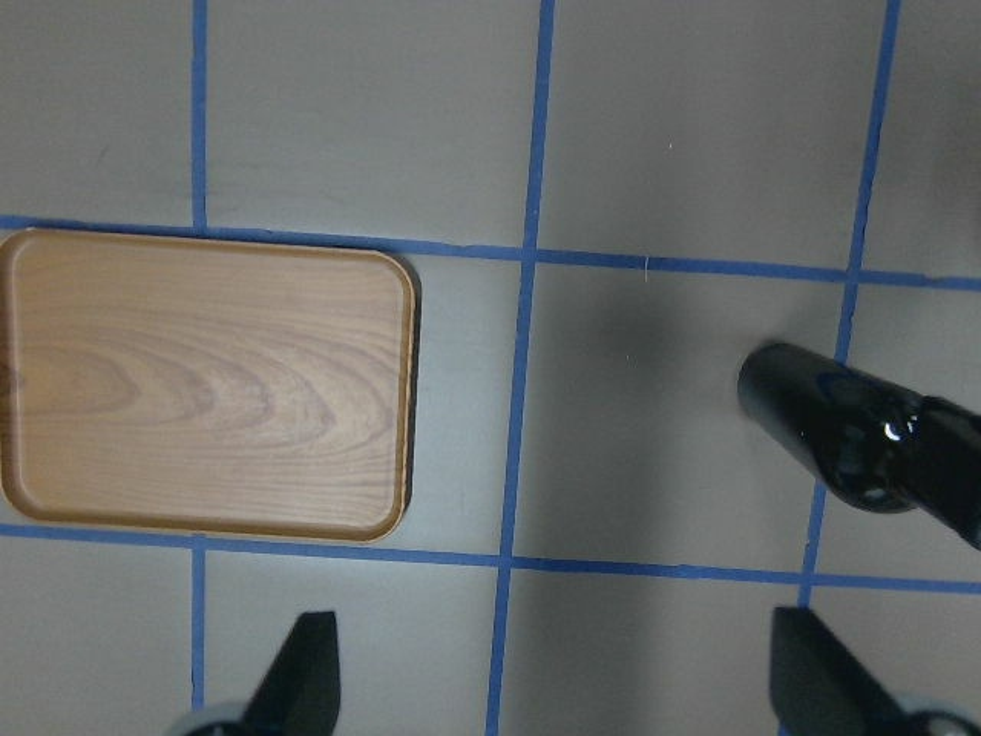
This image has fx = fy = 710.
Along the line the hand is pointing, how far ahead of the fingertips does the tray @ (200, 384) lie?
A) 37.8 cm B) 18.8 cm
A) 37.8 cm
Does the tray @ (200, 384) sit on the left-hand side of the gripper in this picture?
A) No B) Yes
B) Yes
